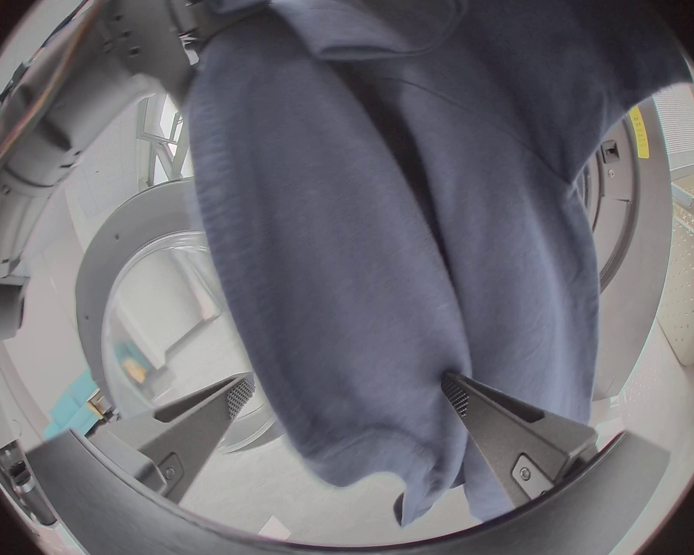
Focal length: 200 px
Question: how far is the surface at x=173, y=278 from the surface at x=161, y=232 in real life
Answer: About 2.6 inches.

Question: how far is the surface at x=178, y=234 from the surface at x=224, y=370 in real life
Answer: About 7.7 inches.

Question: how far is the surface at x=188, y=218 from the surface at x=174, y=263 in real life
Answer: About 2.5 inches.

